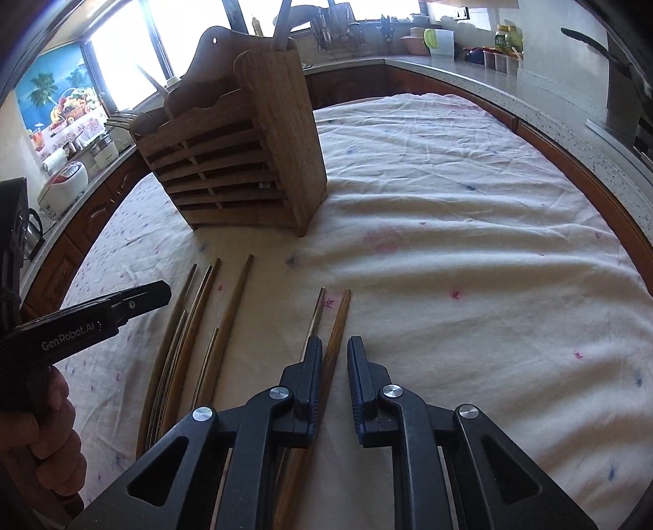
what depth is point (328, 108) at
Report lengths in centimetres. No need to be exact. Approximately 38cm.
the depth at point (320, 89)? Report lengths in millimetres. Approximately 925mm.
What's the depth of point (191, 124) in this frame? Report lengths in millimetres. Approximately 125mm.
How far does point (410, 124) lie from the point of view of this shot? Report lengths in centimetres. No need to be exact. Approximately 29cm.
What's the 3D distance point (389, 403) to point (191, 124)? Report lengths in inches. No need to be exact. Approximately 8in.
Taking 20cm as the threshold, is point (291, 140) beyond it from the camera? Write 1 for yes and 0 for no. 0
